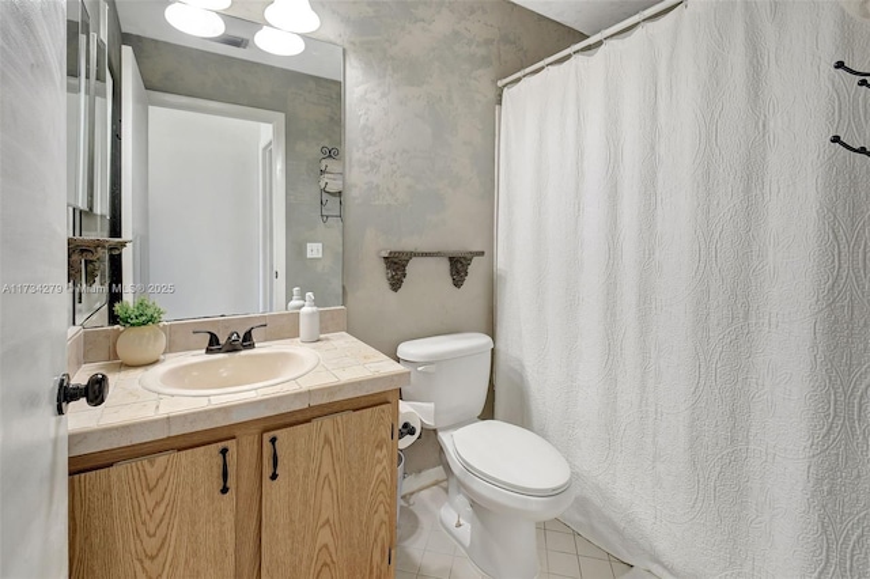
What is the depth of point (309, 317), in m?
1.466
